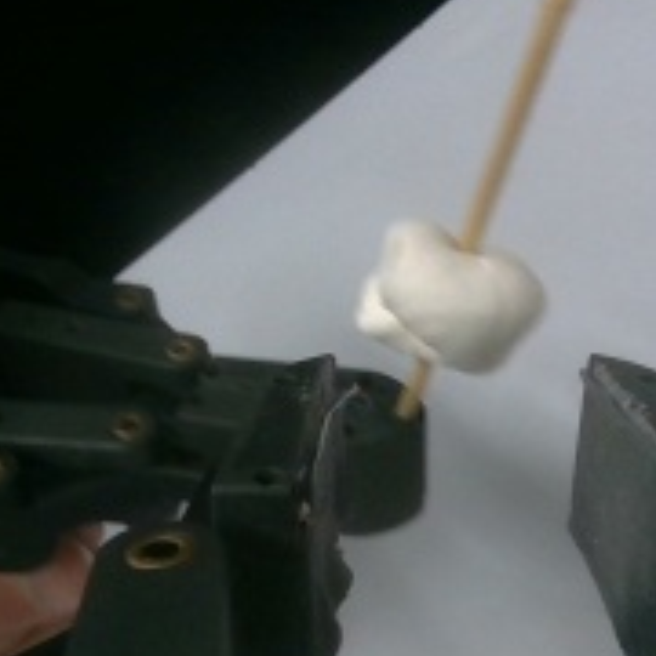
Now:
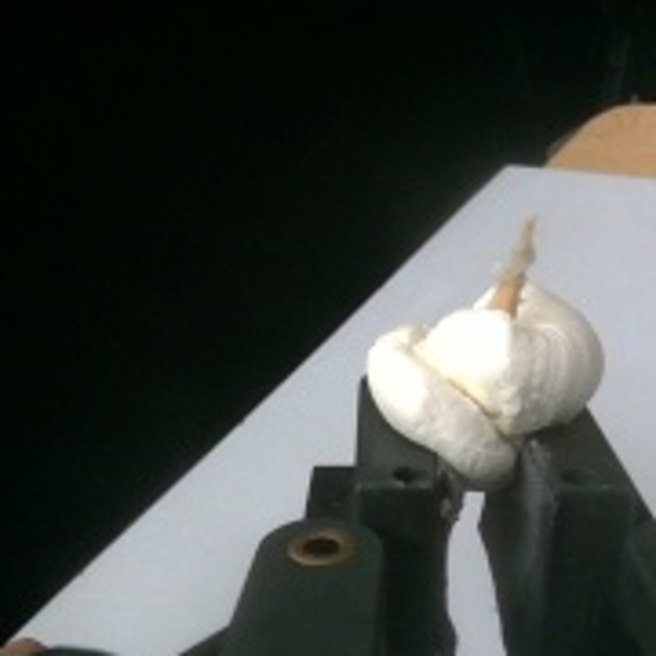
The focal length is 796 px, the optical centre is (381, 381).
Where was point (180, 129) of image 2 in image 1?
out of view
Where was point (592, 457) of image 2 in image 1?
on the gripper
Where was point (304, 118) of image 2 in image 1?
out of view
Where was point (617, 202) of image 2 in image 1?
out of view
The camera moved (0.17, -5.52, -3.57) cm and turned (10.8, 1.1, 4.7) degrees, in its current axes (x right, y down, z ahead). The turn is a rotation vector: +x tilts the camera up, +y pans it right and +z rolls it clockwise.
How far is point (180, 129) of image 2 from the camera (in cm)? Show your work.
Match in image 1: out of view, so can't triangulate
Depth by eye ≈ 94.9 cm
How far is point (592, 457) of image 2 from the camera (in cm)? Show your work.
Match in image 1: it moves with the camera, so can't triangulate
Depth by eye ≈ 8.4 cm
